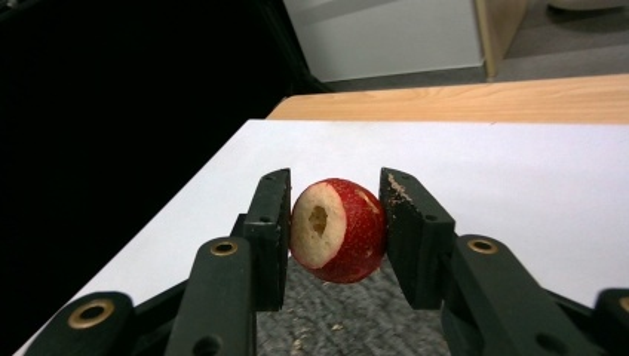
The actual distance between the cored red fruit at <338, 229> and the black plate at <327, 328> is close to 6.5 inches.
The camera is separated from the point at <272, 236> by 2.9 inches.
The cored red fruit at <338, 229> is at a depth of 3.6 inches.
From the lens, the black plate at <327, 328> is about 9.0 inches away.
